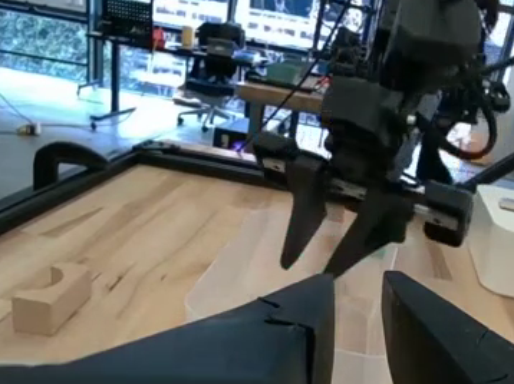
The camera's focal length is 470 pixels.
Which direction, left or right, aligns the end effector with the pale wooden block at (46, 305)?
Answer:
Left.
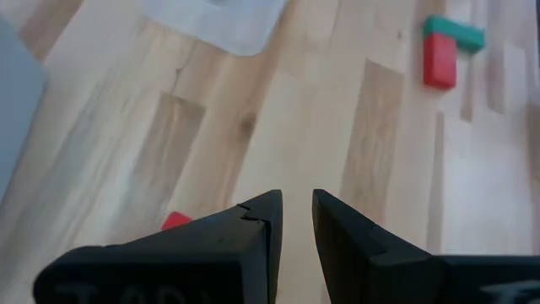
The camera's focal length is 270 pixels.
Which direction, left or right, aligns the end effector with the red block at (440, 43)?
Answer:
Right.
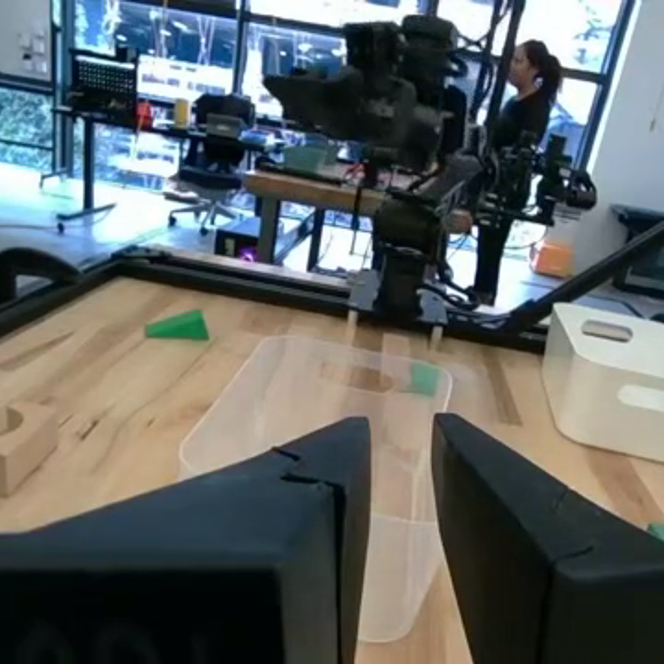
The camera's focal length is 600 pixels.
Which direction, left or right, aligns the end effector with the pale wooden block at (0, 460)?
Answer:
Left.
